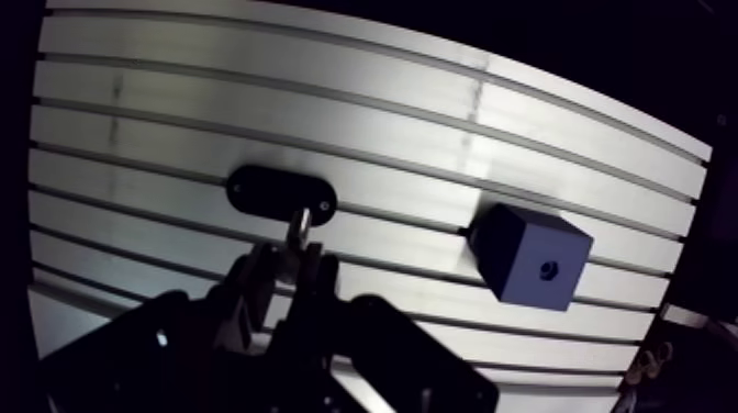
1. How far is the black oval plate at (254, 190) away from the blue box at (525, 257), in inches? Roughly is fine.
10 in
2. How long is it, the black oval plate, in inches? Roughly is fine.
4 in
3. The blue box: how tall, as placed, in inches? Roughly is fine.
3 in
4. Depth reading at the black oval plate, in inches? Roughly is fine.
15 in
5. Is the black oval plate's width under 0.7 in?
No
